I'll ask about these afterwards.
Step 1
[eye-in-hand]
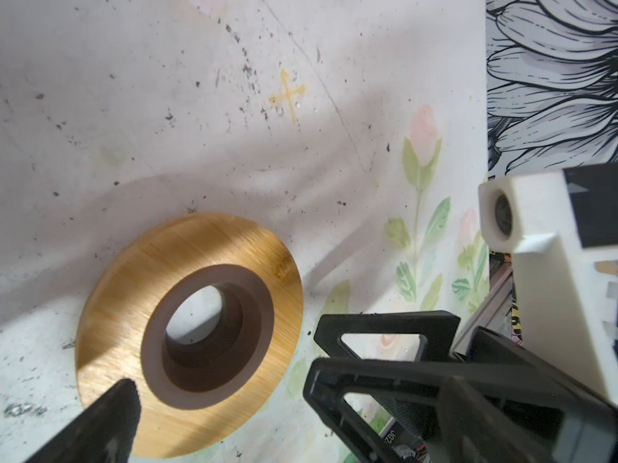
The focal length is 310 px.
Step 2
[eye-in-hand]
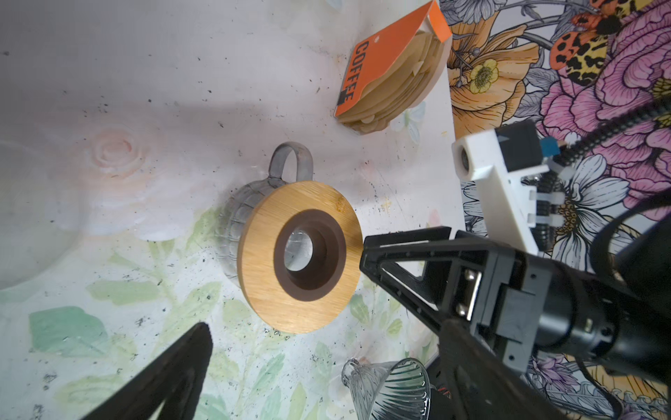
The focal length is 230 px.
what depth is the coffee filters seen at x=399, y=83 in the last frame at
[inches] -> 11.7 in
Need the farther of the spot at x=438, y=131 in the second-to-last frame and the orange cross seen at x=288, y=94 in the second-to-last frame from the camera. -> the spot at x=438, y=131 in the second-to-last frame
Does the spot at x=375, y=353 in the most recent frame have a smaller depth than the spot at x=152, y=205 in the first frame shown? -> nope
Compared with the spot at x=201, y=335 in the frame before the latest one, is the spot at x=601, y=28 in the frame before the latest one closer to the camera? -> nope
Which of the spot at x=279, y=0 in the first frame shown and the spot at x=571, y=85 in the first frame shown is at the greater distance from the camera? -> the spot at x=571, y=85 in the first frame shown
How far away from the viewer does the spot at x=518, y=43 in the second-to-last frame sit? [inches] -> 13.8 in
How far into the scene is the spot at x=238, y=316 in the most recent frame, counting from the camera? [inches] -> 9.5 in
